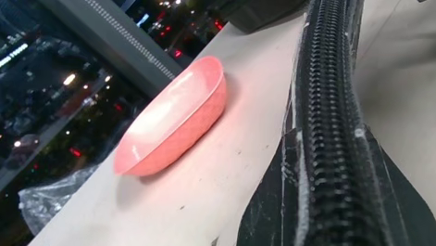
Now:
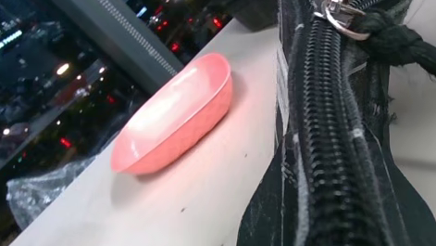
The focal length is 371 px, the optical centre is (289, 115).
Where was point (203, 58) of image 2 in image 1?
[198, 62]
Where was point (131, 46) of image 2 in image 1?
[132, 54]
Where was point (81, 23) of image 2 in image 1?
[83, 34]
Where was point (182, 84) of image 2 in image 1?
[180, 88]
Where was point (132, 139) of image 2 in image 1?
[133, 143]
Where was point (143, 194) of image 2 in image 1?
[145, 195]
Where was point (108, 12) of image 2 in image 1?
[108, 22]
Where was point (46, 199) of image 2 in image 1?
[57, 206]
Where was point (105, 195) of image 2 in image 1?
[110, 198]
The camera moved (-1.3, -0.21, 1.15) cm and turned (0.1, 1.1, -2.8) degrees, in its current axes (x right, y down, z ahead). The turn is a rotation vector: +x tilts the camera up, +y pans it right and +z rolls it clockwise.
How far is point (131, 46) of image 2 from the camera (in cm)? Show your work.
Same point in image 1: (132, 54)
Lens distortion: small
With the camera's turn undone = (132, 54) rotated by (-0.1, -1.1, 2.8) degrees = (127, 46)
Parallax in x = 127 - 131 = -4 px, too small to triangulate
Depth ≈ 70.3 cm
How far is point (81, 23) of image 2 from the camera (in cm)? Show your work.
Same point in image 1: (83, 34)
Lens distortion: small
With the camera's turn undone = (83, 34) rotated by (-0.1, -1.1, 2.8) degrees = (78, 24)
Parallax in x = 78 - 81 = -3 px, too small to triangulate
Depth ≈ 68.5 cm
